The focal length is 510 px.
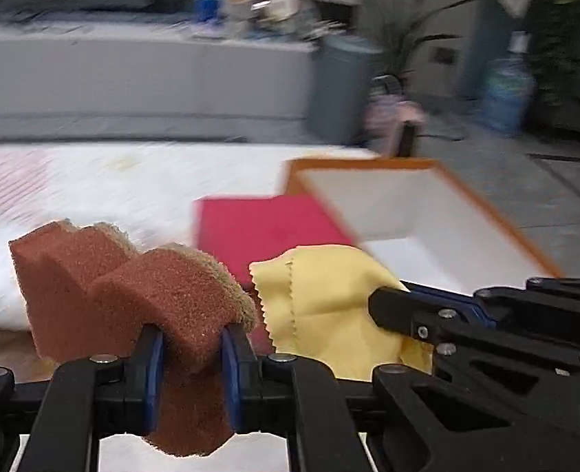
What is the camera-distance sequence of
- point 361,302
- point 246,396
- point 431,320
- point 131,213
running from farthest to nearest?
point 131,213
point 361,302
point 431,320
point 246,396

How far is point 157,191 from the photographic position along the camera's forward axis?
615mm

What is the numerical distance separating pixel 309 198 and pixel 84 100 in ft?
4.787

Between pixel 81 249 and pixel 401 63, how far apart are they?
214.5 centimetres

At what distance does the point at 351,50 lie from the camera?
5.567 ft

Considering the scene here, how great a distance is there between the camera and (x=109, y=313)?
0.445 feet

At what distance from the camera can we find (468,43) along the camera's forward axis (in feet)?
7.782

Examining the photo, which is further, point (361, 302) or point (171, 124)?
point (171, 124)

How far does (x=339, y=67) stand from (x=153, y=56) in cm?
65.3

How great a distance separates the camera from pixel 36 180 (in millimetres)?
578

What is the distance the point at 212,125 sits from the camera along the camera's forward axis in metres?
1.798

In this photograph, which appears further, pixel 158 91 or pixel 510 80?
pixel 510 80

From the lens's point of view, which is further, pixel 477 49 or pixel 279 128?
pixel 477 49

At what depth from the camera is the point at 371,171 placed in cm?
57.1

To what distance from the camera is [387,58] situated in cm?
208.5

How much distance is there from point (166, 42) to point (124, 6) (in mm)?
321

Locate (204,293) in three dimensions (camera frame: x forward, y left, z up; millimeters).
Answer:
(135, 23, -16)

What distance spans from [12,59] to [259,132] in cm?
91.4

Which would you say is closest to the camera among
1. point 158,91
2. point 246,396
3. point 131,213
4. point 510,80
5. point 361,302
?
point 246,396

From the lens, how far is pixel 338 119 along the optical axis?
184.3 cm

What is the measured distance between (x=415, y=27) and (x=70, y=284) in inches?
88.85

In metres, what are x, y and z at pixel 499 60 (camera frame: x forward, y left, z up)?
(2.411, -1.119, 0.878)

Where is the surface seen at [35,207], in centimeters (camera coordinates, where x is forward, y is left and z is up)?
(53.0, 28.7, 3.1)
